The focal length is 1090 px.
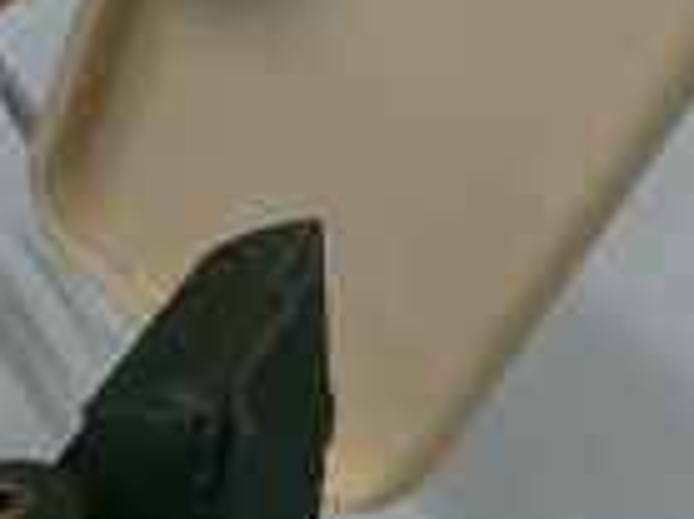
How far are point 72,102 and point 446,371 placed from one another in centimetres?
7.1

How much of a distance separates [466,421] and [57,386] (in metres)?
0.19

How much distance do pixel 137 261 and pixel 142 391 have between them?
10.5 centimetres

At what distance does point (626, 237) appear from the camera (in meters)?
0.31

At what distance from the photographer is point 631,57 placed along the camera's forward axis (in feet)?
0.39

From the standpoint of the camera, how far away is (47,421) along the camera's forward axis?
306mm

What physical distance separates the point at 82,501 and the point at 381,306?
0.08 meters

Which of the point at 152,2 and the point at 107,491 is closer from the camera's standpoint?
the point at 107,491

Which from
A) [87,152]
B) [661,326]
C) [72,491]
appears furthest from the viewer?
[661,326]

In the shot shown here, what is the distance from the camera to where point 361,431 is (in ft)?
0.51

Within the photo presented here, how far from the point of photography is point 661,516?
25.1 cm

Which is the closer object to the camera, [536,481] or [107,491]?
[107,491]

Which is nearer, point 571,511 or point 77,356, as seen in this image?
point 571,511

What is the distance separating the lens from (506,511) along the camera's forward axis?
0.855 ft

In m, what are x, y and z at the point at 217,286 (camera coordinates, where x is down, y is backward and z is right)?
(0.002, -0.085, -0.009)

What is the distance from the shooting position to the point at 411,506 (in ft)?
0.87

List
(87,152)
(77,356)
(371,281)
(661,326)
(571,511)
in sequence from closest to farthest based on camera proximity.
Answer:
(371,281), (87,152), (571,511), (661,326), (77,356)

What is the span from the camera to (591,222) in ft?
0.42

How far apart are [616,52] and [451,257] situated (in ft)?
0.12

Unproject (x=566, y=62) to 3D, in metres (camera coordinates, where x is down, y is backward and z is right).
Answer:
(-0.023, -0.124, 0.026)

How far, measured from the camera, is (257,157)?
158mm

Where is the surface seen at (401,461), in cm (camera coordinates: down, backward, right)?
(2.8, -15.0, 0.8)
